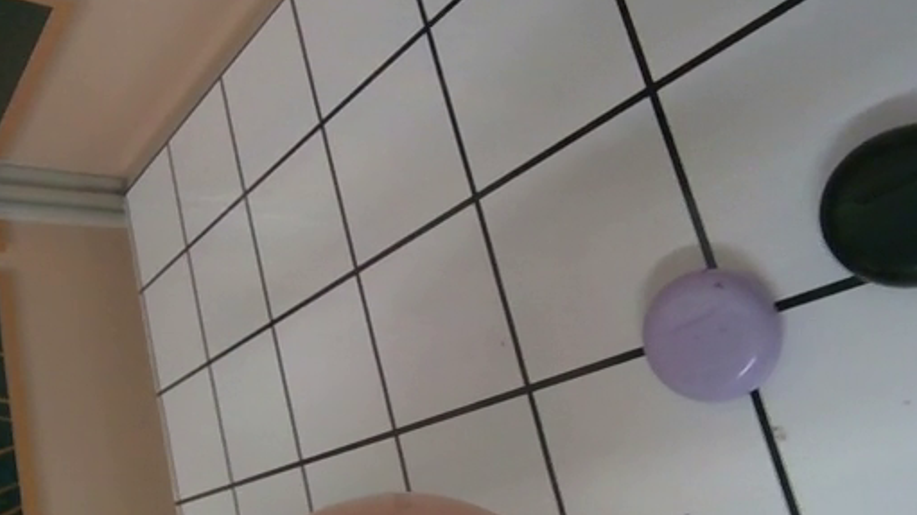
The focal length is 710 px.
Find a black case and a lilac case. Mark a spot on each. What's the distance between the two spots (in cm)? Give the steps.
Black case: pixel (892, 205), depth ~ 21.2 cm
Lilac case: pixel (709, 334), depth ~ 25.5 cm
Gap in the image plane ~ 5.3 cm
Depth gap = 25.5 - 21.2 = 4.3 cm
Total distance = sqrt(gap in the image plane**2 + depth gap**2) = sqrt(5.3**2 + 4.3**2) = 6.8 cm
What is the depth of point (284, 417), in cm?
49.7
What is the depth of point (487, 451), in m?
0.361
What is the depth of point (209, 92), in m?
0.556
